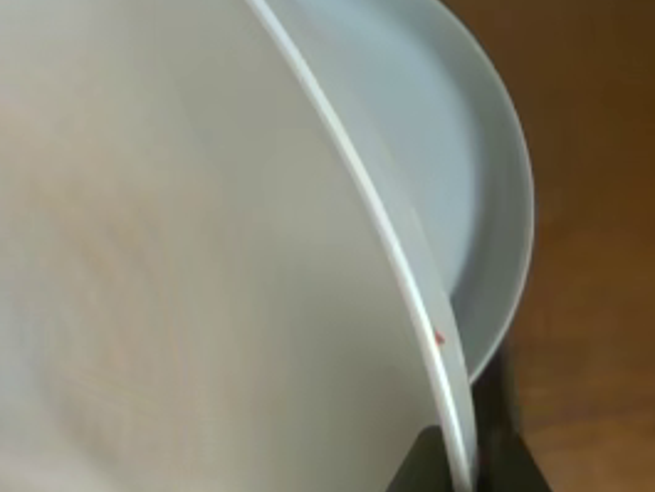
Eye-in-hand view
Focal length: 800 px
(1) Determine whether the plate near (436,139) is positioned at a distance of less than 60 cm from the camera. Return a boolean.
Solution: true
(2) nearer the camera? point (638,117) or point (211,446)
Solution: Point (211,446) is closest.
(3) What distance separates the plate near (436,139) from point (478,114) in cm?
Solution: Just about 2 cm.
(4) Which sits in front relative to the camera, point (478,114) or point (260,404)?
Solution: The nearer one is point (260,404).
